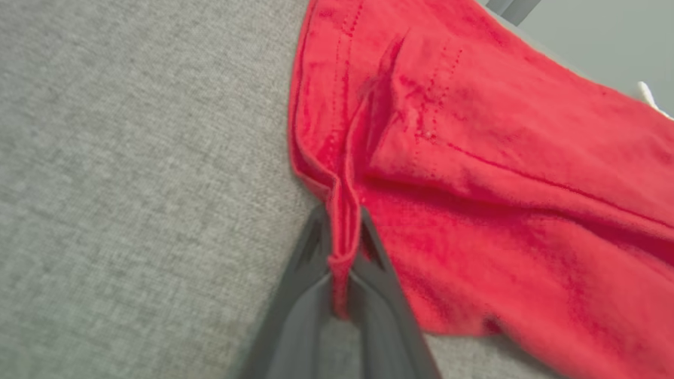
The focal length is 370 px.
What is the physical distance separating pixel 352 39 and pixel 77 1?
0.277ft

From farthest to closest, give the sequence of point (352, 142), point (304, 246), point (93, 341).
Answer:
1. point (352, 142)
2. point (304, 246)
3. point (93, 341)

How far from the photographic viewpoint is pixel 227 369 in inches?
2.70

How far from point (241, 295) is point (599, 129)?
17.4cm

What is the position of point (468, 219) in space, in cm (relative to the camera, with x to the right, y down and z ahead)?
(3.9, 0.9, 11.1)

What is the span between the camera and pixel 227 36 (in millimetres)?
112

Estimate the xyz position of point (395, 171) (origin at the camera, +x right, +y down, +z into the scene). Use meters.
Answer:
(0.017, -0.005, 0.105)

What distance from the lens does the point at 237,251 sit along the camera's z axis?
81mm

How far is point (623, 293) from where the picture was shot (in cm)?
11.3

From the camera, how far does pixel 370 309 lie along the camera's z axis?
7.4 cm

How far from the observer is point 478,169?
0.369 feet

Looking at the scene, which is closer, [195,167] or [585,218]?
[195,167]

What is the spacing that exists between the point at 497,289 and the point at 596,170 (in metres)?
0.059

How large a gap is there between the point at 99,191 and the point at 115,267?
0.055ft

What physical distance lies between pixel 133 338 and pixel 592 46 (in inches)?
28.81

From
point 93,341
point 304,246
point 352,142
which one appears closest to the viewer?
point 93,341

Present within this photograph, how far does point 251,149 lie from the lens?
95 mm

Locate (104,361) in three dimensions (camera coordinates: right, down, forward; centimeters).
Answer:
(-4.0, 2.9, 6.1)

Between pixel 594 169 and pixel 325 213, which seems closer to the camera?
pixel 325 213

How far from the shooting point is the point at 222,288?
0.075 meters

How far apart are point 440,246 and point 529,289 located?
3.0 cm

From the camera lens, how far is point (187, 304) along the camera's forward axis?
0.233ft
